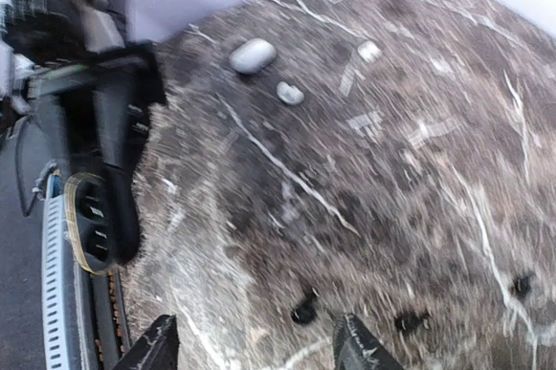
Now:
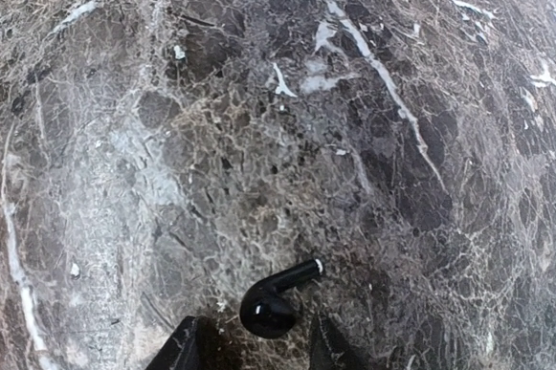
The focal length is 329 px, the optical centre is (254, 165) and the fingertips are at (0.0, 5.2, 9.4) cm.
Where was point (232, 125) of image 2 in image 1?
[261, 246]
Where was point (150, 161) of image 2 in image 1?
[236, 270]
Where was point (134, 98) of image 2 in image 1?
[220, 249]
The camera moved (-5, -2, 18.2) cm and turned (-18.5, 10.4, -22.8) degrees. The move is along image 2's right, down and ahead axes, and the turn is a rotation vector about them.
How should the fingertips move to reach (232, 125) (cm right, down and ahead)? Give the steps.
Same point in image 1: (261, 246)
Lens distortion: small
With the camera's turn undone = (261, 246) rotated by (18.5, -10.4, 22.8) degrees = (191, 126)
Parallax in x = 191 - 232 = -41 px
Pixels from centre = 191 - 254 = -63 px
Depth = (focal length · move right - pixels from centre · move ahead) / parallax = (329 · (-5) - (-63) · 18.2) / (-41) = (-1645 - (-1146.6)) / (-41) = -498.4 / (-41) = 12.2 cm
Right of the camera = (x - centre x) · depth / focal length = (232 - 254) · 12.2 / 329 = -0.8 cm
Down from the camera = (y - centre y) · depth / focal length = (125 - 165) · 12.2 / 329 = -1.5 cm
From the fingertips = (right, down, depth) - fingertips = (-0.8, -1.5, 12.2) - (0.0, 5.2, 9.4) = (-0.8, -6.7, 2.8) cm
Is that point where the fingertips would close? no
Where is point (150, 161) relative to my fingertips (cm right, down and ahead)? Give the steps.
Same point in image 1: (236, 270)
Lens distortion: too large to triangulate
Depth ≈ 11.5 cm
Right of the camera ≈ -3.8 cm
Down from the camera ≈ -0.2 cm
From the fingertips = (right, down, depth) - fingertips = (-3.8, -0.2, 11.5) - (0.0, 5.2, 9.4) = (-3.8, -5.4, 2.1) cm
Is that point where the fingertips would close? no
